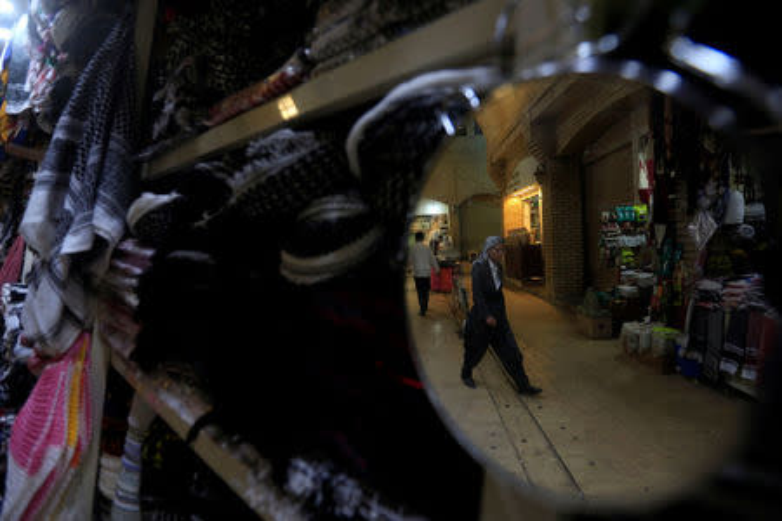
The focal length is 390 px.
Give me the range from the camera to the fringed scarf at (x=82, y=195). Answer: 69.0cm
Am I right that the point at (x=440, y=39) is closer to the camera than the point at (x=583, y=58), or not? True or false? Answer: False
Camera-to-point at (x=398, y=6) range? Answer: 37.0cm
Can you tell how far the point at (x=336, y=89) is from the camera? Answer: 41.3cm
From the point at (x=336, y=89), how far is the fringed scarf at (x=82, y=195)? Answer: 56.5cm
